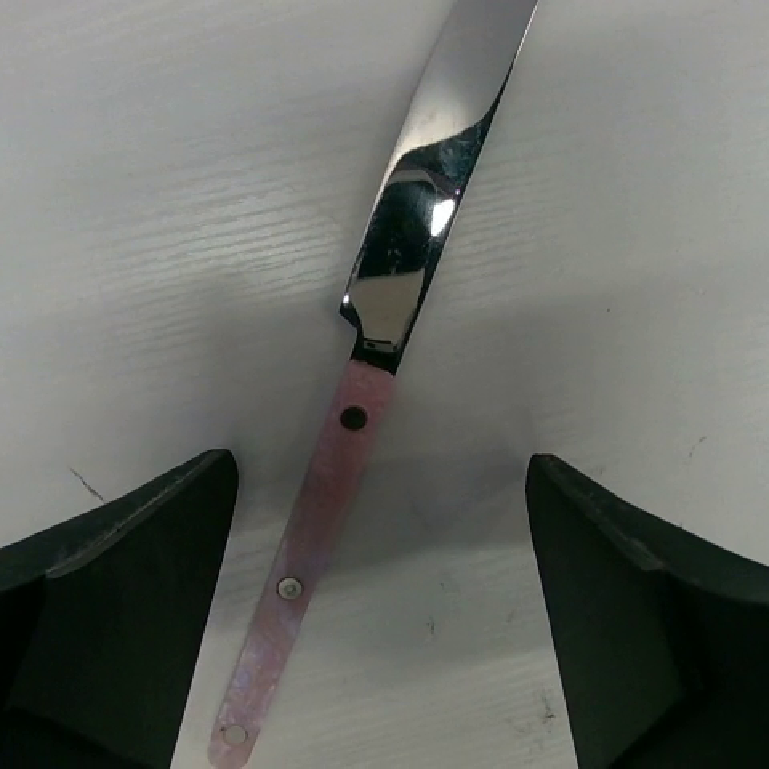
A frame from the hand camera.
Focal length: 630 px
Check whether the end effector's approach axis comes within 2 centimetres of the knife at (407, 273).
Nope.
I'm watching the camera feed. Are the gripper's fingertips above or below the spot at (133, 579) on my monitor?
Above.
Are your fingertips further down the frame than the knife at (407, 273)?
Yep.
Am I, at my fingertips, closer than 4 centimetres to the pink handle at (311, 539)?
Yep.
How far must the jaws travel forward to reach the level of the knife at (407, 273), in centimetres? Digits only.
2.6
